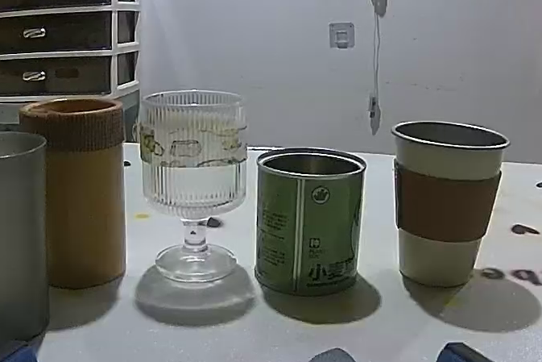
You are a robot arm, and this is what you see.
1. A vertical partition drawn in the image halfway between the metal cup at x=307, y=191 and the brown cup at x=83, y=133 splits the picture in two. Which part holds the metal cup at x=307, y=191: left or right?
Right
2. Would it be wrong to deny that the brown cup at x=83, y=133 is to the right of the white cup at x=445, y=166, from the camera's perspective?
No
3. If this photo were rotated 90 degrees clockwise, would the white cup at x=445, y=166 be above or below the metal cup at x=307, y=191?
Below
